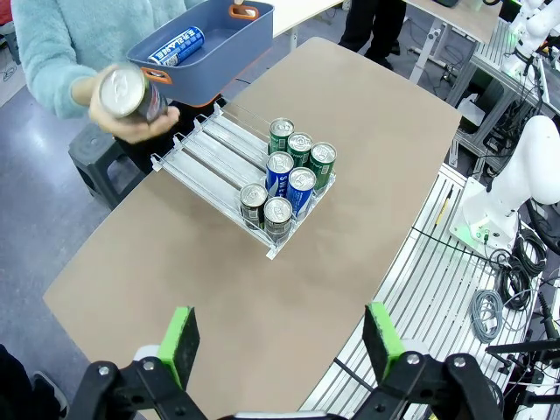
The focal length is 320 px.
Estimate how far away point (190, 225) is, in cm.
68.3
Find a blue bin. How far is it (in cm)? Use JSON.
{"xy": [238, 37], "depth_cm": 52.3}
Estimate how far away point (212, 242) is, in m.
0.669
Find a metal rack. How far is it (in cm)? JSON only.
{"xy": [222, 157], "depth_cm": 76.0}
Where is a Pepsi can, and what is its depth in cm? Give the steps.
Pixel: (302, 179)
Endpoints: (288, 190), (312, 196)
Apparent span = sqrt((312 - 288)^2 + (196 - 190)^2) = 25 px
Physical span ≈ 4.7 cm
Depth = focal length * physical span / apparent span = 320 * 4.7 / 25 = 60.2 cm
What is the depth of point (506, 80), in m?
1.318
